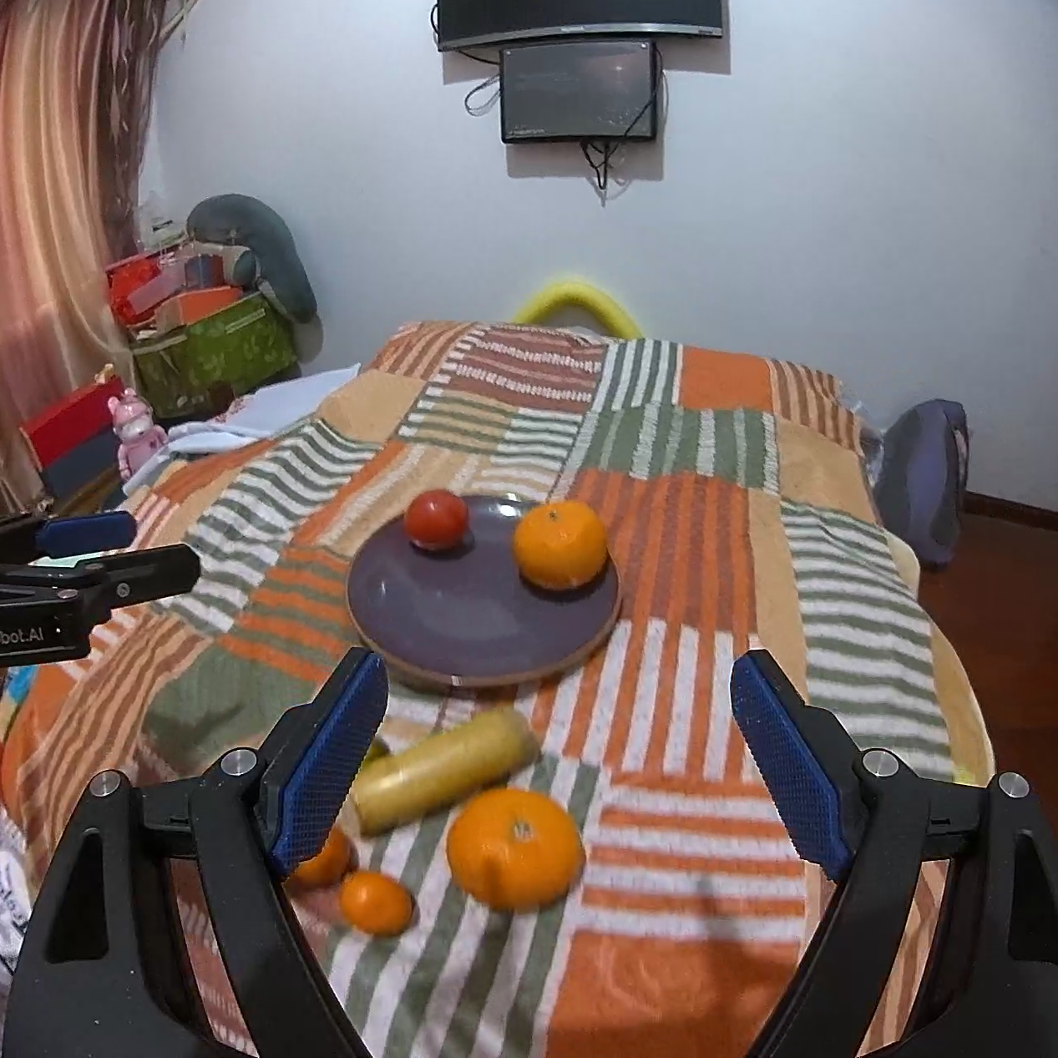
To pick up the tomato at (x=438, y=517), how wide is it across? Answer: About 0.050 m.
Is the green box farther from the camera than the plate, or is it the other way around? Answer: The green box.
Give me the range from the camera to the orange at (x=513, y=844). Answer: About 0.198 m.
